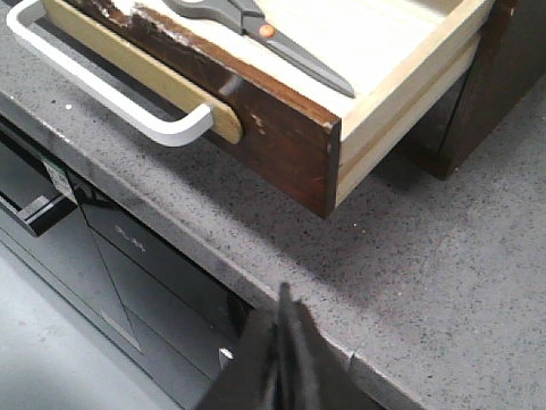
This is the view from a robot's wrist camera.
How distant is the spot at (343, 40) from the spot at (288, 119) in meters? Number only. 0.143
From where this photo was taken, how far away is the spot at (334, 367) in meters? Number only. 0.088
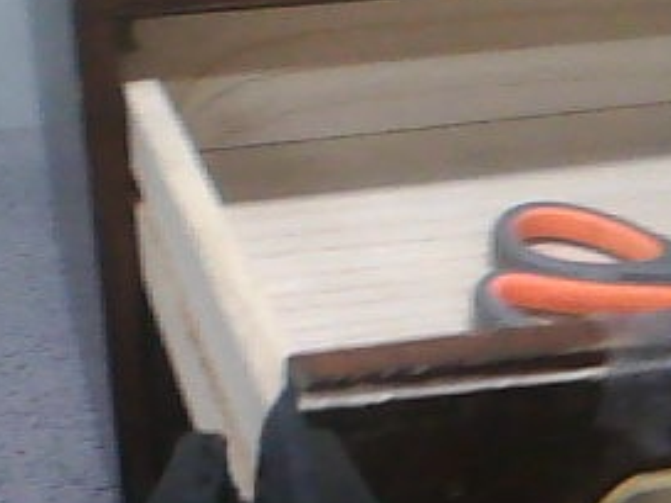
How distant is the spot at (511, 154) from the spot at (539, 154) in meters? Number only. 0.009
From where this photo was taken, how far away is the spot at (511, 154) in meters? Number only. 0.422
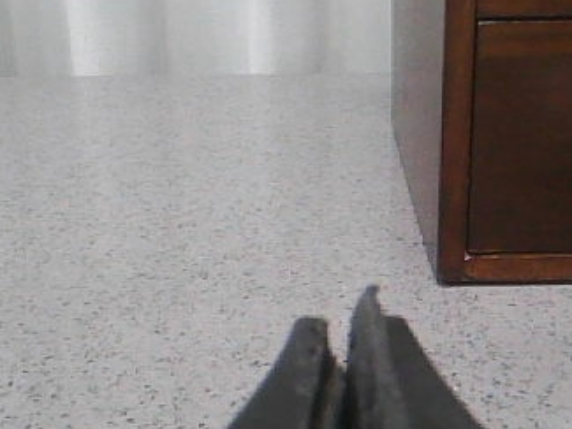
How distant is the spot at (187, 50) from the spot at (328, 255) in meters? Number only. 0.424
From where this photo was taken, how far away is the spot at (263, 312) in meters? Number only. 0.359
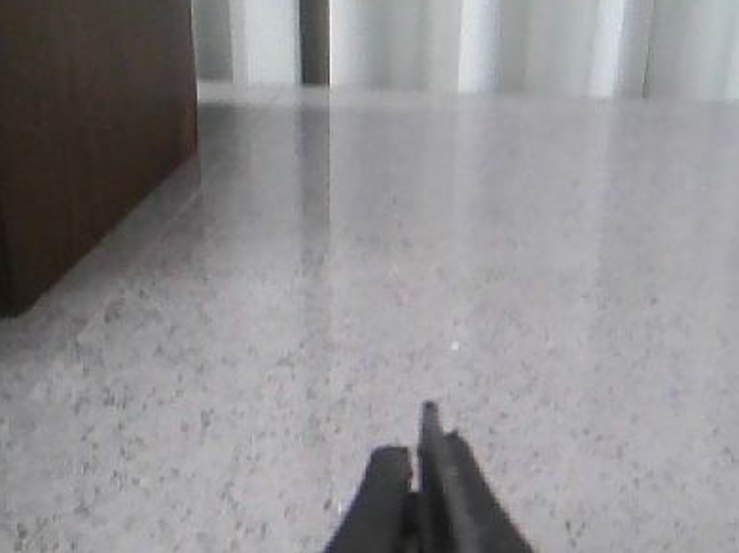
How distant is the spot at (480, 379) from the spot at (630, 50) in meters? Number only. 0.521
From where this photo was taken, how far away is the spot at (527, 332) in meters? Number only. 0.382
